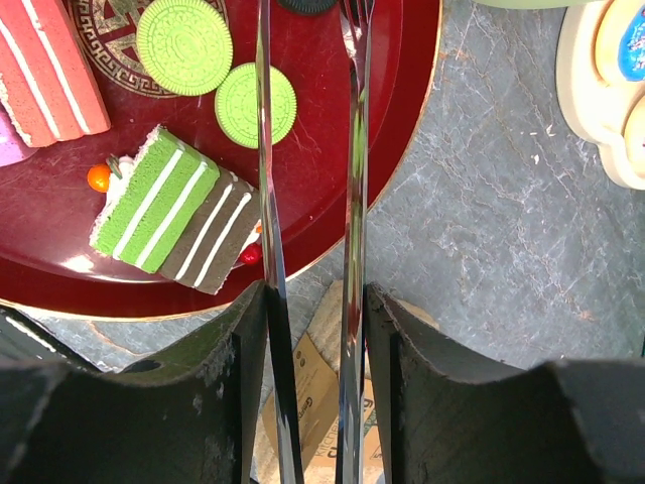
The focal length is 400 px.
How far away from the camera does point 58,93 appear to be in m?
0.161

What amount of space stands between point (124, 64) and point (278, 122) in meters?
0.080

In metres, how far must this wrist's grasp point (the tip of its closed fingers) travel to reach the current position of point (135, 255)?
0.102

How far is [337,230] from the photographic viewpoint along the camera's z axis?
0.251m

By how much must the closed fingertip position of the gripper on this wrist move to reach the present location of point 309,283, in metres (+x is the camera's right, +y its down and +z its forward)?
(-0.006, 0.011, 0.133)

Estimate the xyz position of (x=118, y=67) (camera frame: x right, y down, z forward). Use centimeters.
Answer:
(-9.7, -8.5, 18.8)

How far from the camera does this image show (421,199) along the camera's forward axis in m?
0.296

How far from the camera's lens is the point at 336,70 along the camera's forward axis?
0.232m

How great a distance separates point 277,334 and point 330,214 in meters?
0.135

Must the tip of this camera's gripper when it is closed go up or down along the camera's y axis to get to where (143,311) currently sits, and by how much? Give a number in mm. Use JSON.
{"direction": "down", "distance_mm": 19}

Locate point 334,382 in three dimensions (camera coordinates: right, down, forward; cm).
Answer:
(0.8, 8.8, 25.1)

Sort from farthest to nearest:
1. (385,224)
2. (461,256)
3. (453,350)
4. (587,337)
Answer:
1. (587,337)
2. (461,256)
3. (385,224)
4. (453,350)

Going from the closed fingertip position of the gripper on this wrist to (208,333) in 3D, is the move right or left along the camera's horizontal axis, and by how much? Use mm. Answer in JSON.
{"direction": "left", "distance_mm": 25}

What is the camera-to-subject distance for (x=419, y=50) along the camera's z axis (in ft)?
0.758

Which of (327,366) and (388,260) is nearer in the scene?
(327,366)

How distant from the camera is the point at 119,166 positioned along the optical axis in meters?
0.184

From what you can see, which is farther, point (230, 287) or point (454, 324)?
point (454, 324)

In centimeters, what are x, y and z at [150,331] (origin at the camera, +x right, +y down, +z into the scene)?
(-10.7, 5.5, 24.7)

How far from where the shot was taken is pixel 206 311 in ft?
0.740

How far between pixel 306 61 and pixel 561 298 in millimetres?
369

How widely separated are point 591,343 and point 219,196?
19.54 inches

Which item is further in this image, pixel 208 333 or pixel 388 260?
pixel 388 260

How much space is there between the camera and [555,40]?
0.293 metres

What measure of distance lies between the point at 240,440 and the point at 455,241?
0.900ft

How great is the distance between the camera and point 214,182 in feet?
0.651

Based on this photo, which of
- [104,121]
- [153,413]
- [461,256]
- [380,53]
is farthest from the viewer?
[461,256]

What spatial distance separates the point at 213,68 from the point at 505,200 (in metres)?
0.254
